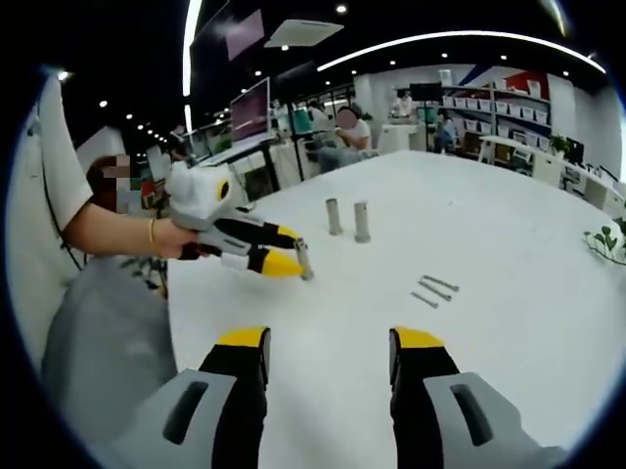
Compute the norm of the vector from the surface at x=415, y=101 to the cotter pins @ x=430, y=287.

416.1 cm

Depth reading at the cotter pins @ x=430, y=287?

23.1 cm

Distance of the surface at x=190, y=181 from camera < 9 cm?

Nope

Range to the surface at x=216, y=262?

36.1 cm

